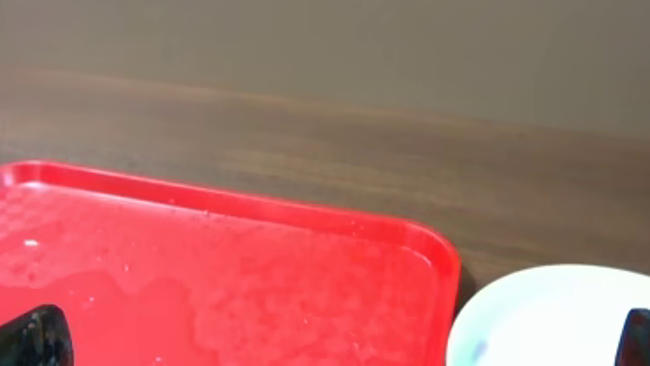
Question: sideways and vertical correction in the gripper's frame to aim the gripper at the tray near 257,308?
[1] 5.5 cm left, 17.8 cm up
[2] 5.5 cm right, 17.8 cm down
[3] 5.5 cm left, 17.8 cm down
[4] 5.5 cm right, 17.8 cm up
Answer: 3

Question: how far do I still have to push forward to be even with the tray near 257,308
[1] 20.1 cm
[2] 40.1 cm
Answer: 1

